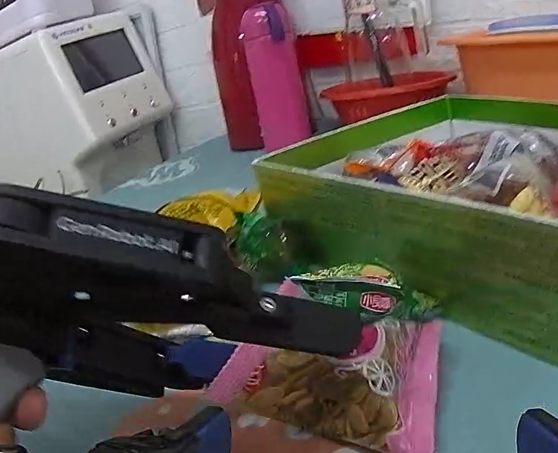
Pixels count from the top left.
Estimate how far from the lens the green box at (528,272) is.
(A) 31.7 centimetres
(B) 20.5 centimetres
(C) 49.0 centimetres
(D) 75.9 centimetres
B
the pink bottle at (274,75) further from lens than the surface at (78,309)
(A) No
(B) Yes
B
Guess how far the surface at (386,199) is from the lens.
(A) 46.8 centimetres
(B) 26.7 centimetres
B
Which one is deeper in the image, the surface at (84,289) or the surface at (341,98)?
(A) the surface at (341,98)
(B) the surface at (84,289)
A
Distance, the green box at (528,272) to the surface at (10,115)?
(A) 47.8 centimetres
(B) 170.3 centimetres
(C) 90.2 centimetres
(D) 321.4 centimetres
C
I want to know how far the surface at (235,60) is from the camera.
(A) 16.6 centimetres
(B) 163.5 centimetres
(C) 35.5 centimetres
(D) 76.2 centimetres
D
